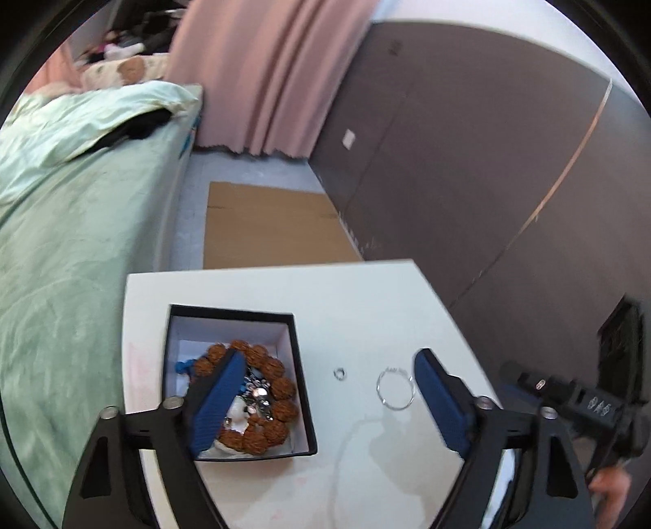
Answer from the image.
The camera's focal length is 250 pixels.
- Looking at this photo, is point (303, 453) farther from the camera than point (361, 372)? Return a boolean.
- false
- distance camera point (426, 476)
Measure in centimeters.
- around 19.2 cm
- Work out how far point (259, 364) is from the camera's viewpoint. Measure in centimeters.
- around 18.2 cm
